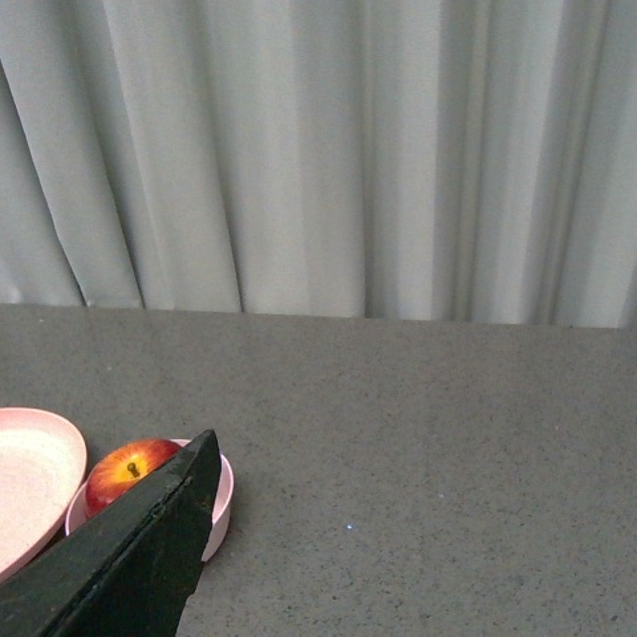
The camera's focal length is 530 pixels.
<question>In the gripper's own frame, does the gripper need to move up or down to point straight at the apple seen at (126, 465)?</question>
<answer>Down</answer>
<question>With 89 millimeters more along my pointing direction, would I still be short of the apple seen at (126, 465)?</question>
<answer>Yes</answer>
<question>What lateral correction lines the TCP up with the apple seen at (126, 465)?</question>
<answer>Left: 191 millimeters</answer>
